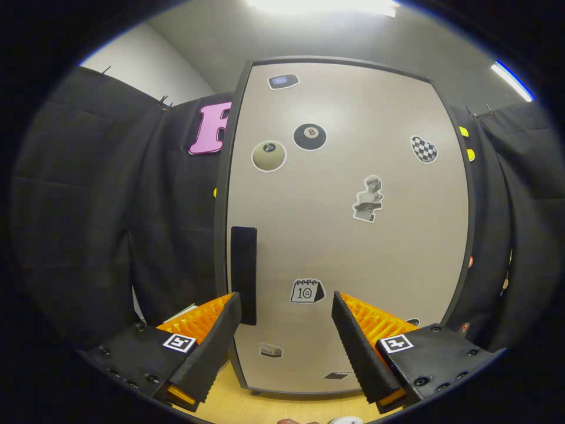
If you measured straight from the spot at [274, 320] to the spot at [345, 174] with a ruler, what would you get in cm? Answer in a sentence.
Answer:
I get 25 cm.
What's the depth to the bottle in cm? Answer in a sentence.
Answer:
I can't answer that: there isn't a bottle in the photo.
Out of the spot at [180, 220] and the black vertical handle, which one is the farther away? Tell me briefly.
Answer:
The spot at [180, 220], I'd say.
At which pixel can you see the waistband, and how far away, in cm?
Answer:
No waistband in view, so I can't say.
